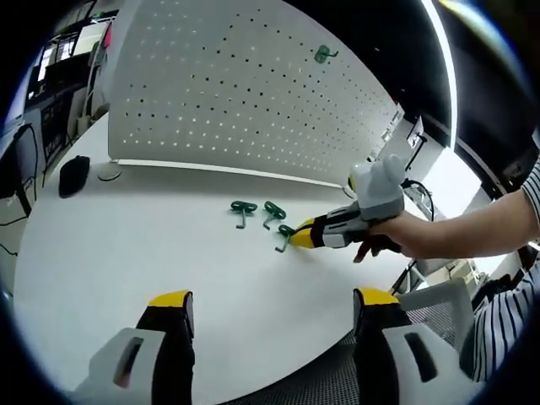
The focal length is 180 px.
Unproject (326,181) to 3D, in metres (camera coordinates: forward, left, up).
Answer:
(0.551, -0.177, 0.085)

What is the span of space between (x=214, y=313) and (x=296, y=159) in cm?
37.8

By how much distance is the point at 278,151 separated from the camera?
15.43 inches

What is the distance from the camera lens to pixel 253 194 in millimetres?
352

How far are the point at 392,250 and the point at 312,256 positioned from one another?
0.14 m

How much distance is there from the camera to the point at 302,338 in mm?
172

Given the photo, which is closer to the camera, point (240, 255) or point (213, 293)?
point (213, 293)

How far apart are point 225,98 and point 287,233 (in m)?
0.26

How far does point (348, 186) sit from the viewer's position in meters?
0.65

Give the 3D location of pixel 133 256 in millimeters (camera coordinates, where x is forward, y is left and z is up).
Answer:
(159, 163, -57)

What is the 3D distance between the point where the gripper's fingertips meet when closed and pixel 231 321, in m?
0.09

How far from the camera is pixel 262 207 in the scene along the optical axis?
334 mm

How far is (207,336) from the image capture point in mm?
138

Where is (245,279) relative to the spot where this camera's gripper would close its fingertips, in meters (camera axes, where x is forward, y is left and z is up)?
(0.085, 0.031, -0.038)

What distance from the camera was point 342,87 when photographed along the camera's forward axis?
31.6 centimetres

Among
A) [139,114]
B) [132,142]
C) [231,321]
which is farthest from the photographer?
[132,142]

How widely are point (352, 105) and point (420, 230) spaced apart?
1.139 feet

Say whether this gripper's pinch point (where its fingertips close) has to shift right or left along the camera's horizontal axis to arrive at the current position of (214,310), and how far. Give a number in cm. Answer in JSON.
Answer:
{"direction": "left", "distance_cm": 5.9}

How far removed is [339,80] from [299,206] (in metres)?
0.31

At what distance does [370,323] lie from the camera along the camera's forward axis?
6.4cm

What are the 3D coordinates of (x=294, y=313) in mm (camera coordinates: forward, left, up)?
(197, -29, -133)

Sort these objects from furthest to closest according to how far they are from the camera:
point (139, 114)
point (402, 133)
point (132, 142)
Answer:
1. point (402, 133)
2. point (132, 142)
3. point (139, 114)

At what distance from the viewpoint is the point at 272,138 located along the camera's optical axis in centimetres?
36.2

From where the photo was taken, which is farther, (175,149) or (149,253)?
(175,149)

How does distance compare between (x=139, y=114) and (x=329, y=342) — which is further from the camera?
(x=139, y=114)

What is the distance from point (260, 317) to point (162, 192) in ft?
0.77

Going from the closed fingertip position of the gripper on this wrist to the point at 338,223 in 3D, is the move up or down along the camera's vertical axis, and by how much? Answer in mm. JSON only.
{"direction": "up", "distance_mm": 30}
